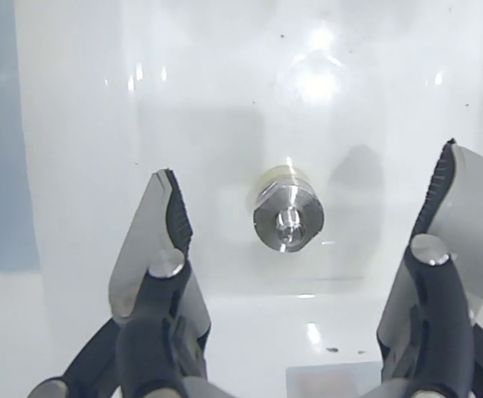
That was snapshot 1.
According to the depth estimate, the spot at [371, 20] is fifteen centimetres from the camera.
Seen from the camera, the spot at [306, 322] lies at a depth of nineteen centimetres.
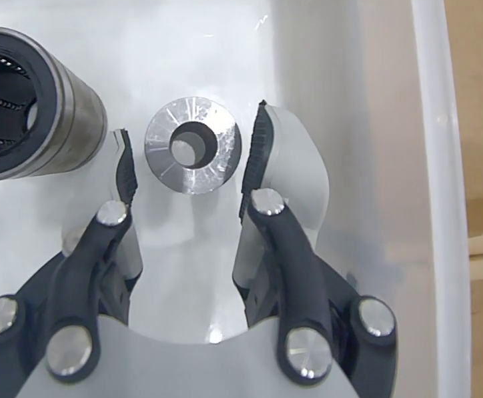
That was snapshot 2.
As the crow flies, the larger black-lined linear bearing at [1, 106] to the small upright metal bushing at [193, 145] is nine centimetres.
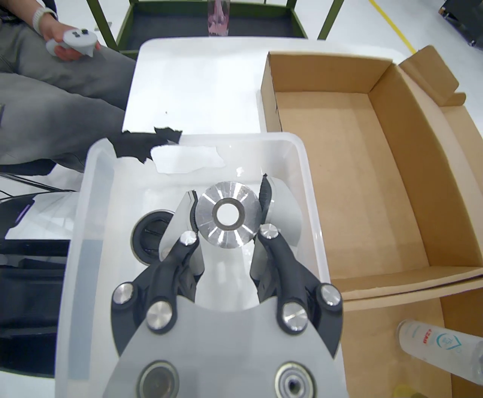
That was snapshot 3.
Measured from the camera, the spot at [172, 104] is thirty centimetres away.
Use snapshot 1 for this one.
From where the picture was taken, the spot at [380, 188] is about seventeen centimetres away.
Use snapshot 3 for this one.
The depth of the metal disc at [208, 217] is eleven centimetres.
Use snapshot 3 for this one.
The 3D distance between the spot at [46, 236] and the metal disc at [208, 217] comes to fifty-eight centimetres.
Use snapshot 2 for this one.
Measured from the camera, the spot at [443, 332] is ten centimetres away.
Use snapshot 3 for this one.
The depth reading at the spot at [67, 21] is one hundred thirty-three centimetres.
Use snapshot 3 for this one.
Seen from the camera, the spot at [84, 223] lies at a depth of fourteen centimetres.
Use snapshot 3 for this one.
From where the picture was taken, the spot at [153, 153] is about eighteen centimetres away.
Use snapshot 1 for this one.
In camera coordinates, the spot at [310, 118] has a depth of sixteen centimetres.
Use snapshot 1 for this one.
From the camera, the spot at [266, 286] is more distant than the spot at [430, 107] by three centimetres.
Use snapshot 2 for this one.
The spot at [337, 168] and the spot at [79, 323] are eleven centimetres apart.
